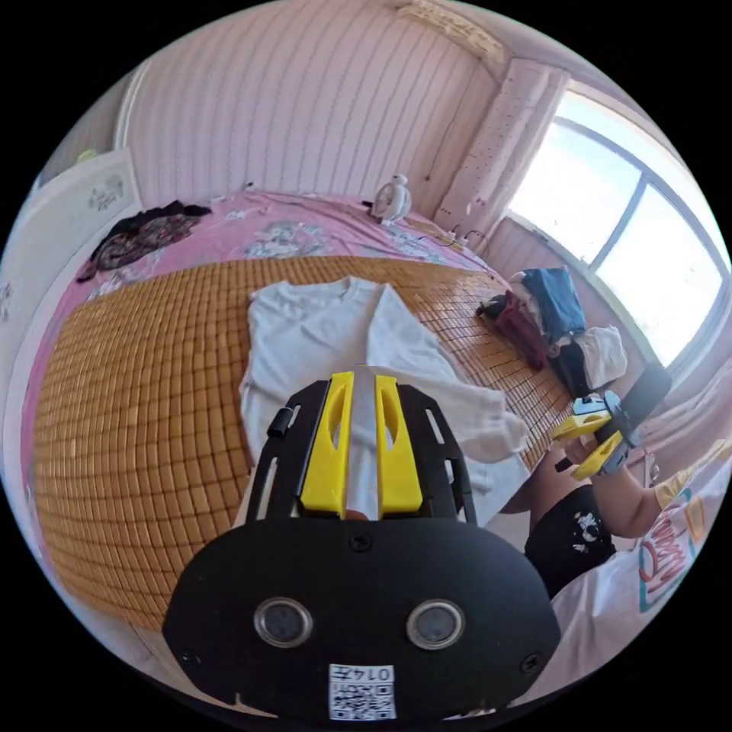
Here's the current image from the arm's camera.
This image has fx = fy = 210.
Input: More than 3 cm between the camera and pixel <394, 466>? True or false?
Output: True
Input: closer to camera: pixel <235, 345> or pixel <505, 228>?
Output: pixel <235, 345>
Input: the depth at pixel <263, 357> (centimeters)? Just the number.
Output: 39.3
Input: Depth reading at pixel <322, 465> (centimeters)? Just the number.
Output: 7.1
Input: Of the two, pixel <231, 419> and pixel <430, 363>, which is closest to the camera?
Output: pixel <231, 419>
